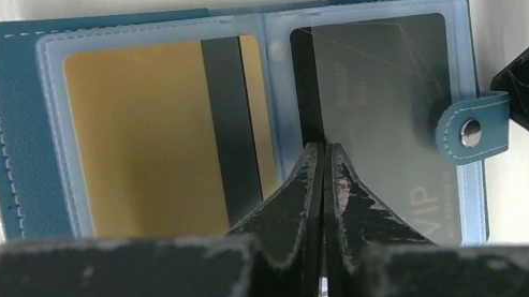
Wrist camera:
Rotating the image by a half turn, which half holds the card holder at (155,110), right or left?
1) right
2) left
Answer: 1) right
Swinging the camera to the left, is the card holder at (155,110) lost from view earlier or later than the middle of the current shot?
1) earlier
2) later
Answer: 2) later
